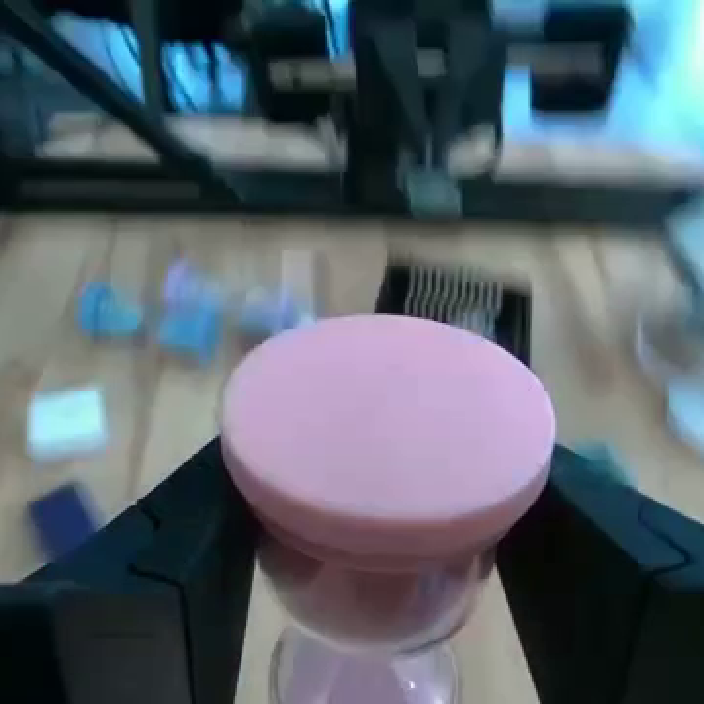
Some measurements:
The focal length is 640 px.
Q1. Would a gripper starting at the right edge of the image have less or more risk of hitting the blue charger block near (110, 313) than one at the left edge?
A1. less

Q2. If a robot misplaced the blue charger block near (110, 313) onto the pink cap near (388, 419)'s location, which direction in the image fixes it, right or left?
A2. left

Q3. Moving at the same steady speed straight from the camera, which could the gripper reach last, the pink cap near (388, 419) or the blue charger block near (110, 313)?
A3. the blue charger block

